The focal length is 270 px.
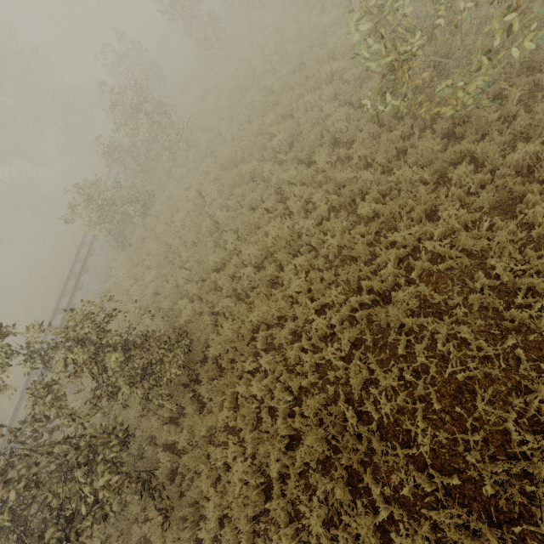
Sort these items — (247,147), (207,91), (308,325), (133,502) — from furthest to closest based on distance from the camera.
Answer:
(207,91), (247,147), (133,502), (308,325)

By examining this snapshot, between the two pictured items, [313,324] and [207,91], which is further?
[207,91]

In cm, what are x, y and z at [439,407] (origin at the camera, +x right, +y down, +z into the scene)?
(275, 223, 447)

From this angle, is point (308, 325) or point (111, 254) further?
point (111, 254)

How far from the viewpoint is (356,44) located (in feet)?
31.1

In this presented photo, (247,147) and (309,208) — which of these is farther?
(247,147)

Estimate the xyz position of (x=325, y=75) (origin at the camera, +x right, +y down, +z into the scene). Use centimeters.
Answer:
(188, -698, 965)

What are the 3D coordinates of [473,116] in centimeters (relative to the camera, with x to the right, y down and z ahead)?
(422, -327, 571)

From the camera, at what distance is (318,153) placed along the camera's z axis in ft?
26.9

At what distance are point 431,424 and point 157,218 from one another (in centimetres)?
1296

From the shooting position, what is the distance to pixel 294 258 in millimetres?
7367

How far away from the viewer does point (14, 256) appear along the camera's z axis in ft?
96.3

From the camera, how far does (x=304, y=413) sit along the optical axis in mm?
5590

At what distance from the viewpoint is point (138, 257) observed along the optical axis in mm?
12211

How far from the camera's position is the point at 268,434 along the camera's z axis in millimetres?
6168

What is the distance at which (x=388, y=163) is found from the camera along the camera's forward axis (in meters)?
6.92

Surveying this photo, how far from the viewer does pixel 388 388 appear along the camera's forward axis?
17.0 ft

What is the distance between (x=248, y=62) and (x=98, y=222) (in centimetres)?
1104

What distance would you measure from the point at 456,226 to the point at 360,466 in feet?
15.8

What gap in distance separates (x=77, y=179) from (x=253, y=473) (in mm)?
28915

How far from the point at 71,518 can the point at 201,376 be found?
3.35 meters

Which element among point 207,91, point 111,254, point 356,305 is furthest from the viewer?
point 207,91
